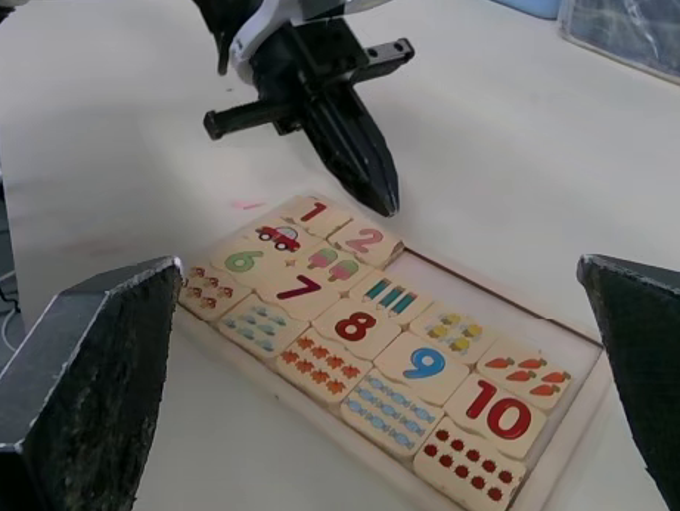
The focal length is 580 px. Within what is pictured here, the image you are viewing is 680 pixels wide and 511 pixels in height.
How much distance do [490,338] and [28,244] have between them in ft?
0.81

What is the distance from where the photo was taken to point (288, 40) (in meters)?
0.29

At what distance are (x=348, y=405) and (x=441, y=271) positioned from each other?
4.05 inches

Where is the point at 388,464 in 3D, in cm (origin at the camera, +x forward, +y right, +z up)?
(21.5, 1.8, -7.7)

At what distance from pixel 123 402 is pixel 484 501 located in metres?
0.17

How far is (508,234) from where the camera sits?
33.7 cm

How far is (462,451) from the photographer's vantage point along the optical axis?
22.0cm

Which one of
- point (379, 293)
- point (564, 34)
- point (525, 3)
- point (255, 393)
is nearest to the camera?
point (255, 393)

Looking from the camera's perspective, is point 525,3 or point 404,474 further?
point 525,3

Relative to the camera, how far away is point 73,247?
0.30 metres

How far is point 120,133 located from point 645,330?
1.302 ft

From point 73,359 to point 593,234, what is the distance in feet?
1.10

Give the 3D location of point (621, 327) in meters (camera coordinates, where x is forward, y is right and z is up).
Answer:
(0.090, 0.044, -0.011)

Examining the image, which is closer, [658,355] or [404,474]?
[658,355]

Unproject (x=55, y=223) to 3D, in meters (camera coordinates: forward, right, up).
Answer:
(0.320, -0.164, 0.018)

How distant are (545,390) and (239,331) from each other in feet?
0.44

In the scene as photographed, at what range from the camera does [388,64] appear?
0.33 m

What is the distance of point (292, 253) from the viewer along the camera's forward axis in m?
0.31

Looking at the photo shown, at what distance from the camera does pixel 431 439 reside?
223 mm

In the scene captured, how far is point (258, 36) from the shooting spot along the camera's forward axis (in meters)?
0.29

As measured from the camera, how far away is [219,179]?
14.44 inches

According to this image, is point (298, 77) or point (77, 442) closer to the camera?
point (77, 442)

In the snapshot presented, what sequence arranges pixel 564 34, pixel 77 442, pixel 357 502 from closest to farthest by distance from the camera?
pixel 77 442 → pixel 357 502 → pixel 564 34
